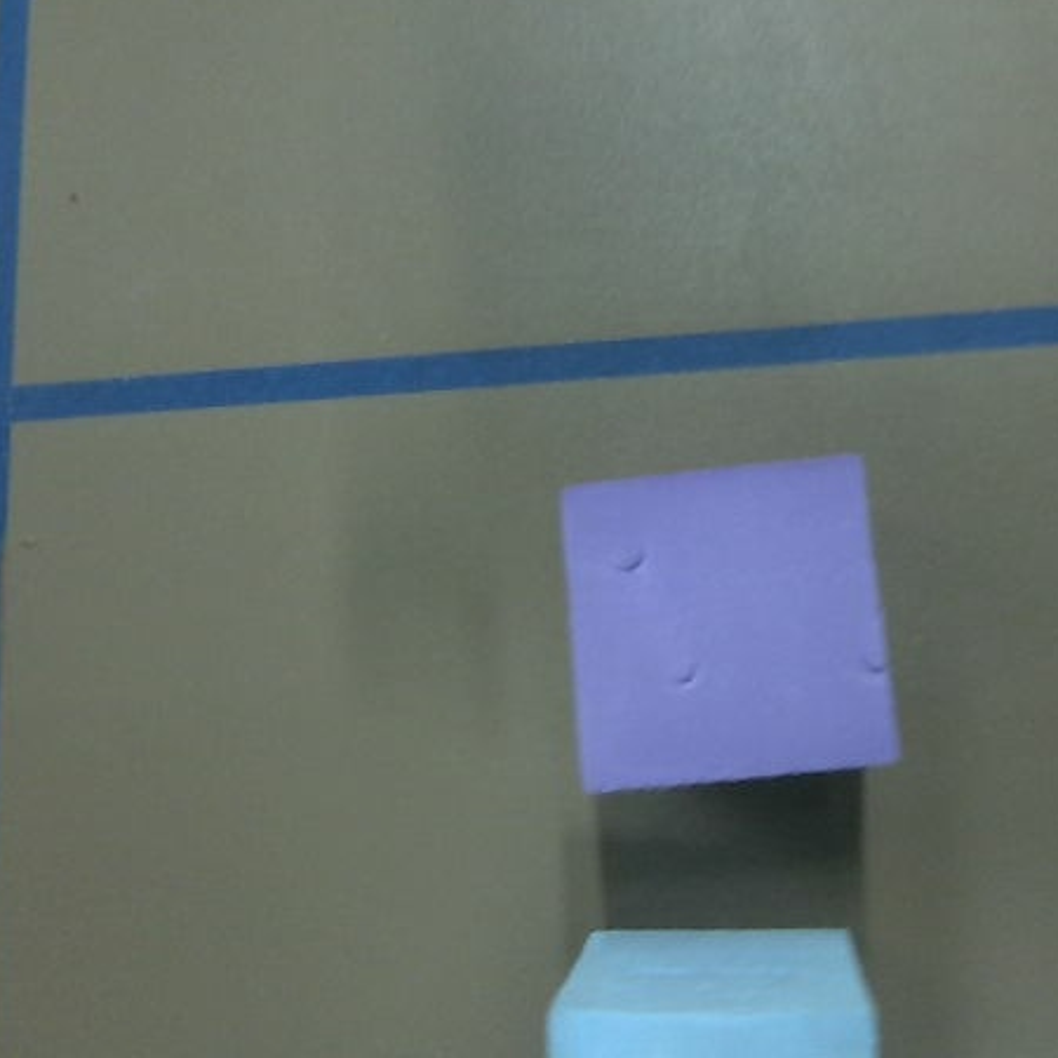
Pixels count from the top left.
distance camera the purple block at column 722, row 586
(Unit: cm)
21.5 cm

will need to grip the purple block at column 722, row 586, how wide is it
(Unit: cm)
6.0 cm

